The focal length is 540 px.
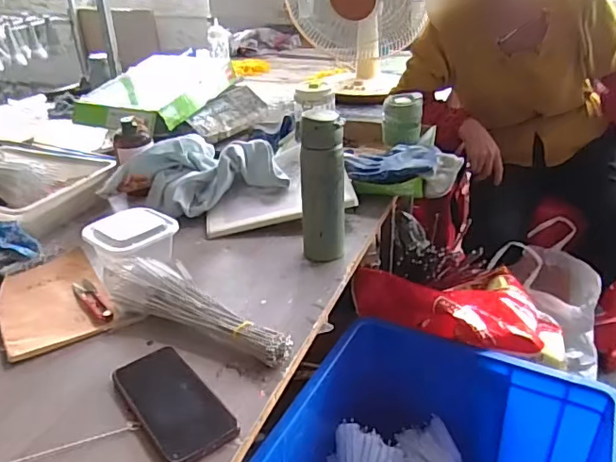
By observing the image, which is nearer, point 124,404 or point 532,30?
point 124,404

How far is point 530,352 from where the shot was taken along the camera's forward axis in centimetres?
85.9

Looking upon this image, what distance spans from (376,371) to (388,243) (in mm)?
354

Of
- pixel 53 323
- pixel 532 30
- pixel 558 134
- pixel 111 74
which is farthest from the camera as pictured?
pixel 111 74

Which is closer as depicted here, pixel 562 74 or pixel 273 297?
pixel 273 297

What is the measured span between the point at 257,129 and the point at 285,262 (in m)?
0.496

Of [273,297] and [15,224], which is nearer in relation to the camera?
[273,297]

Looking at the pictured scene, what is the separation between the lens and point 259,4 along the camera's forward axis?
2.533 m

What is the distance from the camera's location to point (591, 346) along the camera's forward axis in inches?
46.56

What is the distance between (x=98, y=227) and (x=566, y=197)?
103.8cm

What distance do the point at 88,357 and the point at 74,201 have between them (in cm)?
40.0

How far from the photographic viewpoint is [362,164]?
0.998 meters

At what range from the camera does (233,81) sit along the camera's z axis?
1342mm

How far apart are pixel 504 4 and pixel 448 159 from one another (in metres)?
0.429

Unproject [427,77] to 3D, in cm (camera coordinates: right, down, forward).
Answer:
(28.9, -37.0, 129.6)

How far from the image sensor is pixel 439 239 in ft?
5.207

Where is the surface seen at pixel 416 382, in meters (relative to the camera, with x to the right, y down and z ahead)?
(0.181, 0.253, 0.896)

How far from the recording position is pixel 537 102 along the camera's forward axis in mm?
1254

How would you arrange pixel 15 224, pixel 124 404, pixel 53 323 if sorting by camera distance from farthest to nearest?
pixel 15 224
pixel 53 323
pixel 124 404

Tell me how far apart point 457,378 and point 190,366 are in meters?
0.468

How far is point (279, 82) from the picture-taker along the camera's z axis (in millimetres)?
1822

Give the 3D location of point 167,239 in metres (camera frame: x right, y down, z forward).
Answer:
(-0.217, 0.014, 0.829)

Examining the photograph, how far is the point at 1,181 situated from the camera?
3.149 feet
